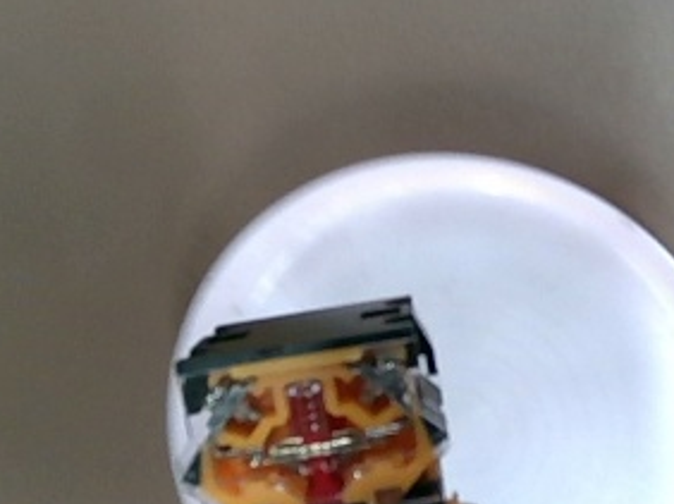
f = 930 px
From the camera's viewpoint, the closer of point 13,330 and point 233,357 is point 233,357.
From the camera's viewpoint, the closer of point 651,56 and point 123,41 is point 651,56.
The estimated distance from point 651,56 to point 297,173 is 11.5 centimeters.
